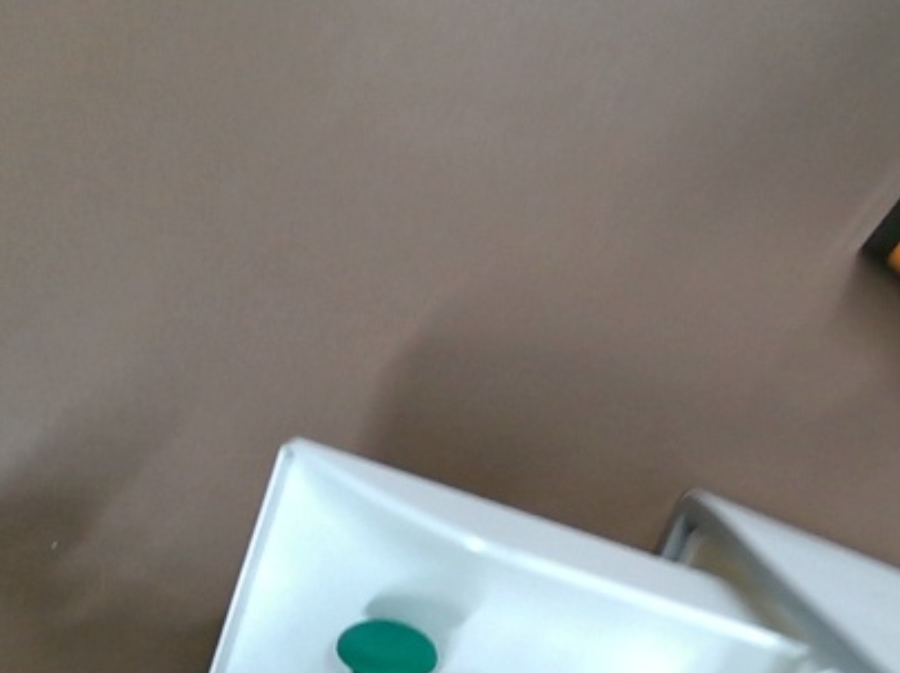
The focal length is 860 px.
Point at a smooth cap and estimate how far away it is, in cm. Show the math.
Position in the image: (383, 649)
Edge pixels: (338, 654), (436, 654)
Span in the image = 436 - 338 = 98 px
True span: about 3.5 cm
Distance from the camera = focal length * true span / span in the image = 860 * 3.5 / 98 = 30.7 cm
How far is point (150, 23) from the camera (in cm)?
34.7
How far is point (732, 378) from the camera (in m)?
0.411
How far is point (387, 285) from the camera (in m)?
0.383
